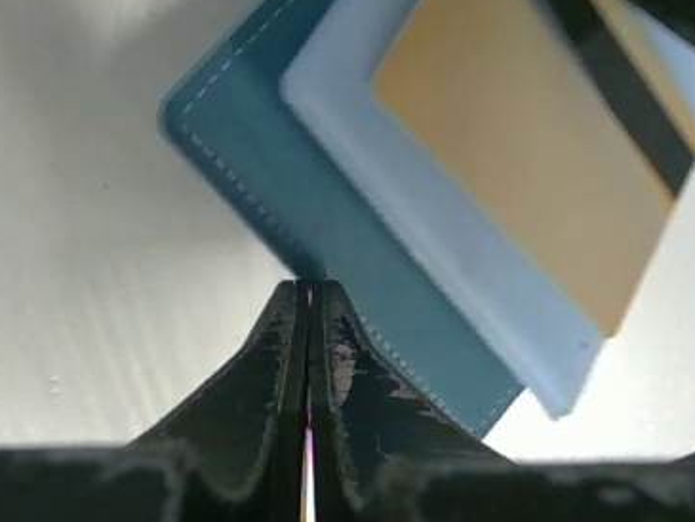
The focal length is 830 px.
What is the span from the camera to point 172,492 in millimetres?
34

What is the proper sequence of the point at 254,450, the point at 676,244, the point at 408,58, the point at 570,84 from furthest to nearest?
the point at 676,244 → the point at 570,84 → the point at 408,58 → the point at 254,450

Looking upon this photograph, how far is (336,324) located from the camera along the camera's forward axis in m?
0.118

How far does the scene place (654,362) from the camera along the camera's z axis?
0.229m

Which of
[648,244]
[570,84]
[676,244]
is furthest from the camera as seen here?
[676,244]

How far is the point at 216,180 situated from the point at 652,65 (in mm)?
92

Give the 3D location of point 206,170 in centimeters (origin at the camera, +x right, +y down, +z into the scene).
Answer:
(-2.4, -1.5, 13.5)

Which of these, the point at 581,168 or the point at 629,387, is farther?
the point at 629,387

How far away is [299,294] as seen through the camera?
0.133 meters

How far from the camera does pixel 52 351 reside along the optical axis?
15.7 centimetres

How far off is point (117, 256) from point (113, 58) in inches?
1.48

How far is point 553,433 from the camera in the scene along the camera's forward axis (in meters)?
0.224

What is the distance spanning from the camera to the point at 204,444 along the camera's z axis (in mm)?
78

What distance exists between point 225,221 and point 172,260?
1.3 cm

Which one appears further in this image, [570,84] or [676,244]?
[676,244]

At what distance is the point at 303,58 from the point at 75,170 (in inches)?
1.91

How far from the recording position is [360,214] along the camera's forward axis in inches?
5.77

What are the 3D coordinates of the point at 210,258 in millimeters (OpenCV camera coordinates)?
(-27, -1, 161)

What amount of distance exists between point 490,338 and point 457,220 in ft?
0.097

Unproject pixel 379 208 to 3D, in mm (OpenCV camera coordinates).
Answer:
(5, -9, 140)

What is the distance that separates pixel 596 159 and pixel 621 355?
0.258 ft

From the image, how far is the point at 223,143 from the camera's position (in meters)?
0.134
